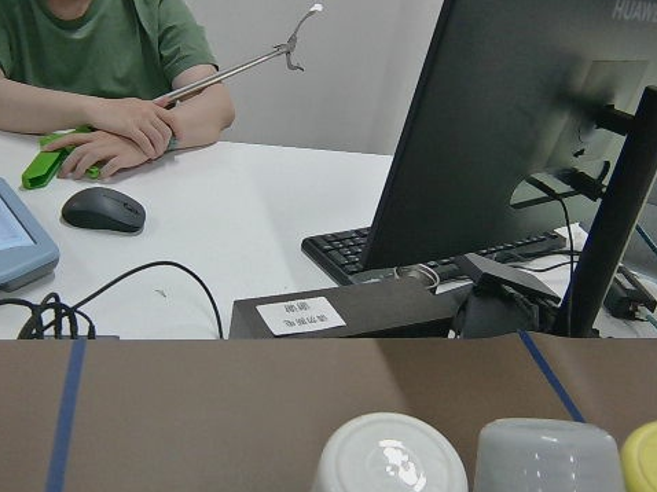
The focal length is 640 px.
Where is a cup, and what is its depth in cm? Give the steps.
Position in the image: (386, 466)
Edges: (318, 466), (463, 466)
Apparent size = 463 - 318 = 145 px
Actual size ≈ 5.6 cm
Distance = focal length × actual size / apparent size = 640 × 5.6 / 145 = 24.7 cm
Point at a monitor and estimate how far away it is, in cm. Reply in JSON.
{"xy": [557, 29], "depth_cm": 56.5}
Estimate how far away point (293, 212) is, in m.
0.980
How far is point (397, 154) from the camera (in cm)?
55.0
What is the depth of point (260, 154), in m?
1.157
